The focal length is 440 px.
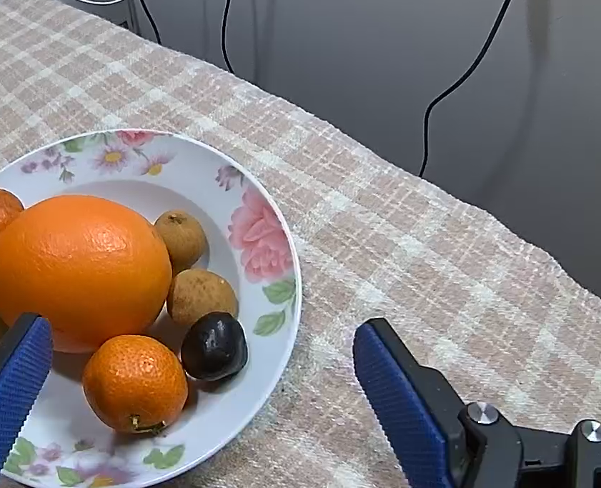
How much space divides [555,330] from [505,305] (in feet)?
0.118

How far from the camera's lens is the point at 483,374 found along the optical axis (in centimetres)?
19.6

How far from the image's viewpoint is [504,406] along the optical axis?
0.188 meters

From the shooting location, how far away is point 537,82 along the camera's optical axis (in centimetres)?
30.6

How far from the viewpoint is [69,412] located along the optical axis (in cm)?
15.5

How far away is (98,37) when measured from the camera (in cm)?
31.4

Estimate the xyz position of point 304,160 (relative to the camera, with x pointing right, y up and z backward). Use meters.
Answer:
(0.003, 0.049, -0.258)

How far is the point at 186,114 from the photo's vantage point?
27.1 cm

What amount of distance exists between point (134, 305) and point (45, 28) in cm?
33.8

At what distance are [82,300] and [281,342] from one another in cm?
7.4

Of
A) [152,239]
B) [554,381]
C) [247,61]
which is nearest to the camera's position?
[152,239]

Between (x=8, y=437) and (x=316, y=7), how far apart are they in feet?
1.395

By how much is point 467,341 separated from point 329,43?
326 mm

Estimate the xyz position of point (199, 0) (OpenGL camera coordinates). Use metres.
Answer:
(-0.113, 0.299, -0.471)

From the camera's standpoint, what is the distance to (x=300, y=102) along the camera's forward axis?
0.495m

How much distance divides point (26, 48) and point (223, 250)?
29.0 cm

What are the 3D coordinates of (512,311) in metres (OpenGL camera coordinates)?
(0.115, -0.037, -0.215)

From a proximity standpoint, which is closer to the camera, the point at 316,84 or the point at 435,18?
the point at 435,18

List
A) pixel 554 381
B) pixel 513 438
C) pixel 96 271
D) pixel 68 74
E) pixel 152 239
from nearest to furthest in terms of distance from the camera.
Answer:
pixel 513 438 < pixel 96 271 < pixel 152 239 < pixel 554 381 < pixel 68 74

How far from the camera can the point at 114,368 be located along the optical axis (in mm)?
132

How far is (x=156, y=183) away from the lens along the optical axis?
0.697 ft

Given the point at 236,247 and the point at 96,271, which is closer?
the point at 96,271

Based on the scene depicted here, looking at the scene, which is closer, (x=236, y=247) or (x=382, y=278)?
(x=236, y=247)
